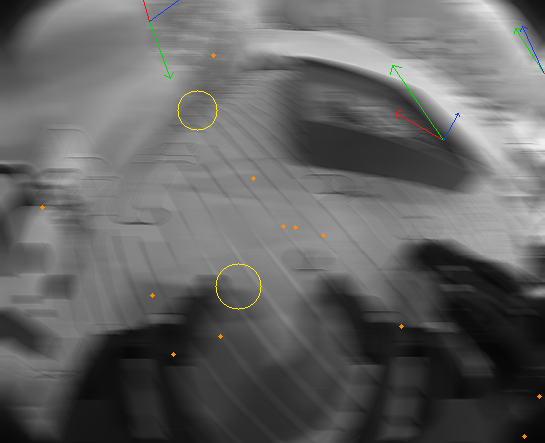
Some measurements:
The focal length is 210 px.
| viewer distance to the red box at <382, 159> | 7 in |
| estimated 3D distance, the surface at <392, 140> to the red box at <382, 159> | 1 in |
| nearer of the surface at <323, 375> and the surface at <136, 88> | the surface at <323, 375> |
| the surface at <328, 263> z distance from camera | 5 in |
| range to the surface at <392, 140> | 6 in |
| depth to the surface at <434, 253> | 5 in |
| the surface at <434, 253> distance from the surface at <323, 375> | 4 in |
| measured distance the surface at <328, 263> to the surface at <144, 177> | 7 in |
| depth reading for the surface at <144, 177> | 6 in |
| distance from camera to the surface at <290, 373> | 4 in |
